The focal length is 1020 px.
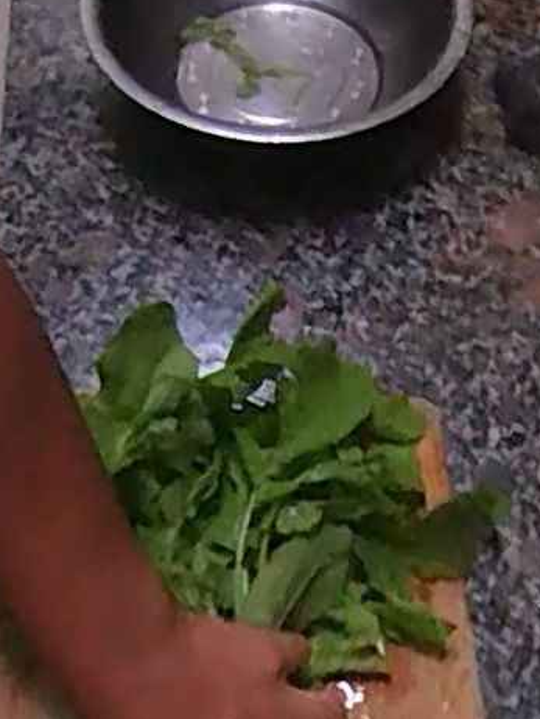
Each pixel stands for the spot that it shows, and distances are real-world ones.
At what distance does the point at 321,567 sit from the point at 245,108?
0.393 meters

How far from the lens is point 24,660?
543 millimetres

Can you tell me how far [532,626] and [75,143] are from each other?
45.3 centimetres

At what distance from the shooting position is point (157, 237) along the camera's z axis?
27.73 inches

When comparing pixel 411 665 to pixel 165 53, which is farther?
pixel 165 53

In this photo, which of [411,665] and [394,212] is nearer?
[411,665]

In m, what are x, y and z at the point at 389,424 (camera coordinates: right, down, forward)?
(0.070, 0.037, 0.596)

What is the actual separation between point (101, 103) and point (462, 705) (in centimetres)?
49.0

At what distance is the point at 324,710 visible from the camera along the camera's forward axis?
0.490m

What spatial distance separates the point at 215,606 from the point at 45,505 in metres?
0.129

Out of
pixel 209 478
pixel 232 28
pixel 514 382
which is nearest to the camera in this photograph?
pixel 209 478

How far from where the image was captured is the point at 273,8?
0.795 metres

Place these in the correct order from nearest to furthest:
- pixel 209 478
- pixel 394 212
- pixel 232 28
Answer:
pixel 209 478 → pixel 394 212 → pixel 232 28

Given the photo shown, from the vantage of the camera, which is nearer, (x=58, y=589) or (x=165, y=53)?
(x=58, y=589)

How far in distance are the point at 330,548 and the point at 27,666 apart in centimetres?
16.7

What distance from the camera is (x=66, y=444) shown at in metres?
0.410

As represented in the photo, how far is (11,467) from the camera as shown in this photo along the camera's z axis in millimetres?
401

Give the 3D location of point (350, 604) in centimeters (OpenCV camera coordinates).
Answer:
(4.2, 12.6, 53.8)

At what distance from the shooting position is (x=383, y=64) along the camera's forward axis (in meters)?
0.771

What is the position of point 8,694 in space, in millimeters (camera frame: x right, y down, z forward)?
(-131, 167, 532)

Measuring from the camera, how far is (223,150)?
0.746 m

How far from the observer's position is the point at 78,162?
0.734 meters

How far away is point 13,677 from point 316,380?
0.710 feet
